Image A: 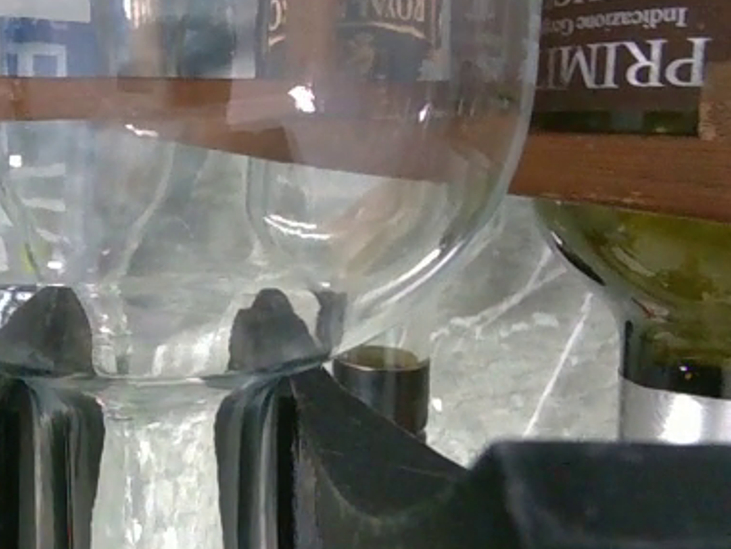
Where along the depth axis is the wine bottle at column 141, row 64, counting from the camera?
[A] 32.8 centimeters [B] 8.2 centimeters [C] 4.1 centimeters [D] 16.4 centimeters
B

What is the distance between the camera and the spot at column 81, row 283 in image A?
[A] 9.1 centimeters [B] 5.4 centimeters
A

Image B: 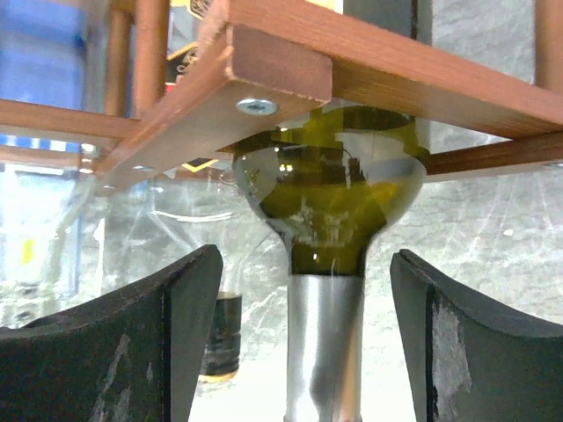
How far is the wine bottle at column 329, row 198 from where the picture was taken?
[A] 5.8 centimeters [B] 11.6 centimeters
B

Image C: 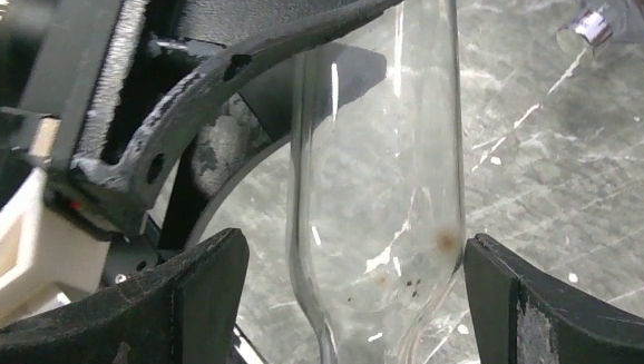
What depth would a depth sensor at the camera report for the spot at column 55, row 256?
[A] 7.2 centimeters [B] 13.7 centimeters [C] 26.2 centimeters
B

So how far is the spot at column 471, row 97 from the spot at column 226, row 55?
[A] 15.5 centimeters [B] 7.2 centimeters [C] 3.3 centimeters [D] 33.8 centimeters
D

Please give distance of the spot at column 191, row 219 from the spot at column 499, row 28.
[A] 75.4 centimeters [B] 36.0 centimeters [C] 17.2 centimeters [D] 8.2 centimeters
B

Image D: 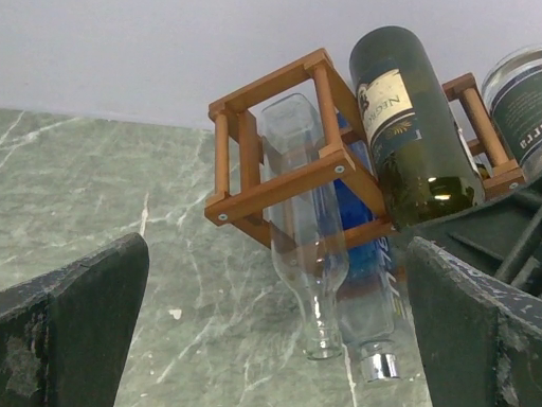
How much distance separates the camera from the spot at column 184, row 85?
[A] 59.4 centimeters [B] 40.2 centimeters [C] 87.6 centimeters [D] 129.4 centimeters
A

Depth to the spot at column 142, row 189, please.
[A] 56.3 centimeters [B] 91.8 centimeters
A

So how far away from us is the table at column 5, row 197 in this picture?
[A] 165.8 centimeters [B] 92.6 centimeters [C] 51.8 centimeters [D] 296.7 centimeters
C

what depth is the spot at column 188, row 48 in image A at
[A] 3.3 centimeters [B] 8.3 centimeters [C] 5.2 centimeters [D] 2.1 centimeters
B

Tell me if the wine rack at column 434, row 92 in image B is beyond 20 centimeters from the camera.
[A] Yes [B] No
B

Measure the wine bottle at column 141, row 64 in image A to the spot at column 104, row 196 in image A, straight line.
1.5 centimeters

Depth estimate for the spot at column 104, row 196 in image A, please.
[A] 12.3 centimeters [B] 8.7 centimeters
B

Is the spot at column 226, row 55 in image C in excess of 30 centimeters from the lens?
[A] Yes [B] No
B

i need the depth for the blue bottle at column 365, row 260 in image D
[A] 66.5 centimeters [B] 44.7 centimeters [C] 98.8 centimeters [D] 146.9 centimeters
B

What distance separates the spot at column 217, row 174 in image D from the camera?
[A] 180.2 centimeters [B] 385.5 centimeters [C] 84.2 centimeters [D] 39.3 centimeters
D

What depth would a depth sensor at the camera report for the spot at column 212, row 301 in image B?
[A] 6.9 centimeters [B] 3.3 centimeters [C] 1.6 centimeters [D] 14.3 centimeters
D

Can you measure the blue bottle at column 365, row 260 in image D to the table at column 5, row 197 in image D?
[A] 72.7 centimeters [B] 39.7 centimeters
B

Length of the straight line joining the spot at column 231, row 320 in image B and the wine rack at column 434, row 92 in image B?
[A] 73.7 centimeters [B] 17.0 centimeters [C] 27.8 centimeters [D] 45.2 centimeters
B

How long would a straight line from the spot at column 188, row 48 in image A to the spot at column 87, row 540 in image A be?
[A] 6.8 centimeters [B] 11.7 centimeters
A

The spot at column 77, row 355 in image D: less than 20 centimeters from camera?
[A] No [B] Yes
B

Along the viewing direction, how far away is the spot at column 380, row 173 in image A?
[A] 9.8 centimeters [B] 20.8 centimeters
A

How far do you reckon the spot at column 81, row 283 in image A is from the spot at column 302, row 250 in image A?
2.6 centimeters

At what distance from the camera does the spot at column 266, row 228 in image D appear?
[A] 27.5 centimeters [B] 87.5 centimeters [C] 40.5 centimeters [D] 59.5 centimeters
C

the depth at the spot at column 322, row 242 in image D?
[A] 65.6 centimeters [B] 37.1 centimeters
B

